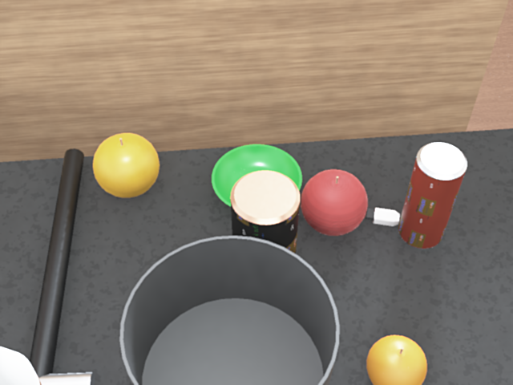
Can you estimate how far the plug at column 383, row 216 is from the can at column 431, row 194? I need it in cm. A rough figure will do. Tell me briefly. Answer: They're about 11 cm apart.
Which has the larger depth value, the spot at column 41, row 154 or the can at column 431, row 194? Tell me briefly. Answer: The farther one is the spot at column 41, row 154.
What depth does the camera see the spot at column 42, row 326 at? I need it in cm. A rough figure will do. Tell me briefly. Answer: I'd estimate 74 cm.
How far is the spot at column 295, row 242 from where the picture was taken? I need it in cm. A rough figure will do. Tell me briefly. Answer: Maybe 79 cm.
